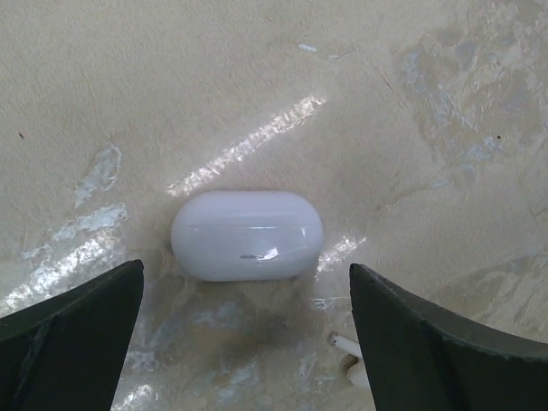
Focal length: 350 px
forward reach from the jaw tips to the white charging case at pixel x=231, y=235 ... 1.0 cm
